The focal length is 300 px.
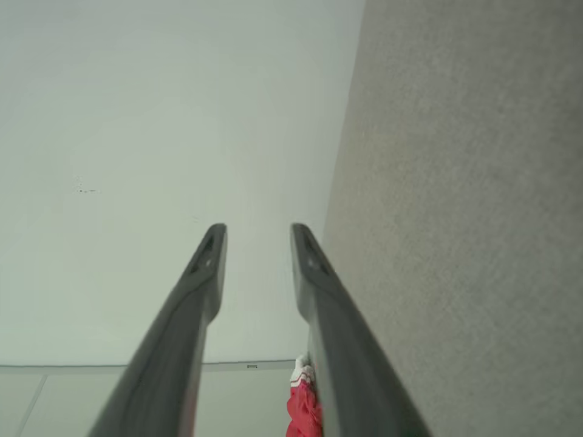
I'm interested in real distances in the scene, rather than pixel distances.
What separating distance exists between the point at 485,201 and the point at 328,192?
536mm

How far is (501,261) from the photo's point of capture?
15.6 cm

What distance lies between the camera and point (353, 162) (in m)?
0.335

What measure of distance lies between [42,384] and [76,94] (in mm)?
899

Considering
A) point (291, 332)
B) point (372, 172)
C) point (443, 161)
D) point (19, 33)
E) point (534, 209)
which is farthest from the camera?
point (291, 332)

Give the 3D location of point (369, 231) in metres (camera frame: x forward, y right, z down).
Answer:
(0.295, 0.074, 0.012)

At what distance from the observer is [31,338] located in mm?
914

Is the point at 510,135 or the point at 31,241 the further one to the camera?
the point at 31,241

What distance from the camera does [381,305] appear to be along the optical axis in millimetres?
276

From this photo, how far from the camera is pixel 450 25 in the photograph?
175mm

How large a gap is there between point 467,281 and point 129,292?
89.4cm

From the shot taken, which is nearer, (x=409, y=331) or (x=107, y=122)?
(x=409, y=331)

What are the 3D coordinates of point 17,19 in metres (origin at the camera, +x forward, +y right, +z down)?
(0.419, -0.456, -0.334)

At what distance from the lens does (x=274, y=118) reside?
57.3 cm

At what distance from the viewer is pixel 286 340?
1.068 meters

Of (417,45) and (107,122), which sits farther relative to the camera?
(107,122)

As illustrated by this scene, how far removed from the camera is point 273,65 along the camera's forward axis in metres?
0.517

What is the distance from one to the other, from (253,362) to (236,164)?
0.855 metres

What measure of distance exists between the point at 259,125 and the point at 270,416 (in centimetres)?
98.5

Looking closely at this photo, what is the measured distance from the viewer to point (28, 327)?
0.881m

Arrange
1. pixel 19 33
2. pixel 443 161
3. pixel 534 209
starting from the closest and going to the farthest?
pixel 534 209 → pixel 443 161 → pixel 19 33

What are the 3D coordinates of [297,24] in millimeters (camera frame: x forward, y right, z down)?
(484, 10, -321)

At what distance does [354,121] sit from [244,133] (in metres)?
0.309
